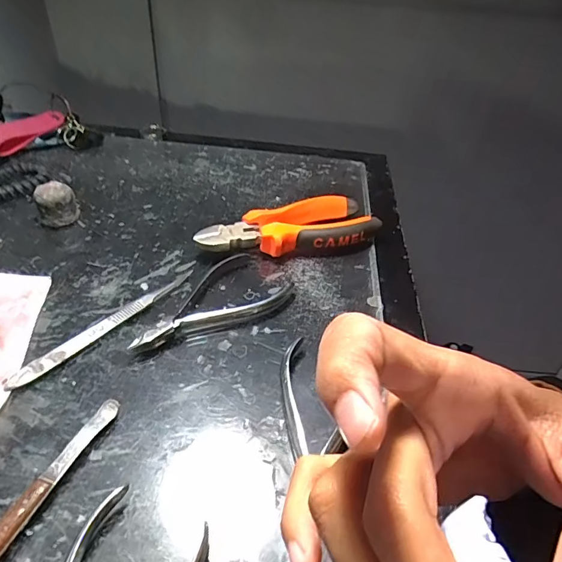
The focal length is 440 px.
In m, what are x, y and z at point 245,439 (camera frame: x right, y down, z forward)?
(-0.019, 0.086, 0.238)

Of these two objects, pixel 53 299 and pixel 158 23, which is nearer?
pixel 53 299

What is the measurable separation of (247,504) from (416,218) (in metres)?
0.85

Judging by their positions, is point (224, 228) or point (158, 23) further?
point (158, 23)

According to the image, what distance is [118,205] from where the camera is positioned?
1.340 feet

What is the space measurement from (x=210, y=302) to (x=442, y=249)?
0.80 meters

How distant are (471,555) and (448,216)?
92.3cm

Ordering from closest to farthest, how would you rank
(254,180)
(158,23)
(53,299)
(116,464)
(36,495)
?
(36,495)
(116,464)
(53,299)
(254,180)
(158,23)

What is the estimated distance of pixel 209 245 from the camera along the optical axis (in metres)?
0.34

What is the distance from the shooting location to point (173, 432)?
0.24 m

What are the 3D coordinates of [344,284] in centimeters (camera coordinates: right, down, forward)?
(5.0, 0.3, 34.2)

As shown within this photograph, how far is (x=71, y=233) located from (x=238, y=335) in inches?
7.22

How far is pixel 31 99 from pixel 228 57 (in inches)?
11.11

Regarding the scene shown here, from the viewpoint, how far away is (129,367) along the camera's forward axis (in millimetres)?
269

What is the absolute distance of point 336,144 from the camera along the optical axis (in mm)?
774

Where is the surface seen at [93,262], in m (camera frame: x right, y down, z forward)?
(-0.147, -0.014, 0.344)

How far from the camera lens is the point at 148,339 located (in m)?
0.27

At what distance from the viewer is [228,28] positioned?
617 millimetres

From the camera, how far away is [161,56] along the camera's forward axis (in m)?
0.70

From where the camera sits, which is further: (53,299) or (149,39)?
(149,39)

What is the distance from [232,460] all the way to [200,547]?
0.04 meters

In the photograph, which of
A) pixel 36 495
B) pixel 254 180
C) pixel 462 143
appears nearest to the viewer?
pixel 36 495

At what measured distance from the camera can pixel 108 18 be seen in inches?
25.09
